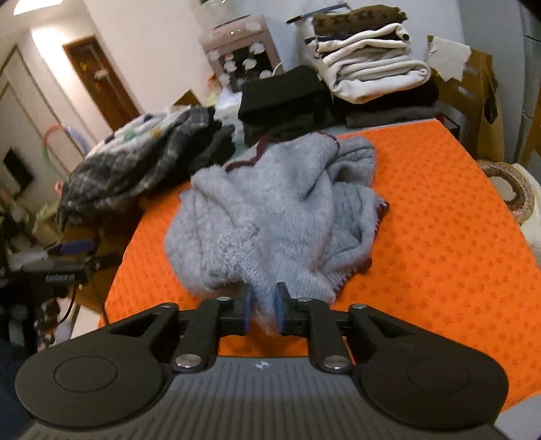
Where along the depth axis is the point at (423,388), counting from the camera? 3.9 cm
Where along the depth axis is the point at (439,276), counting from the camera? 19.7 cm
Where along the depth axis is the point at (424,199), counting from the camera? 26.2 cm
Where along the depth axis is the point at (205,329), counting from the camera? 7.0 cm
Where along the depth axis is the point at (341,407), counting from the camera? 3.9 cm
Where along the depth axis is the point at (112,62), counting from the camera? 97.4 cm
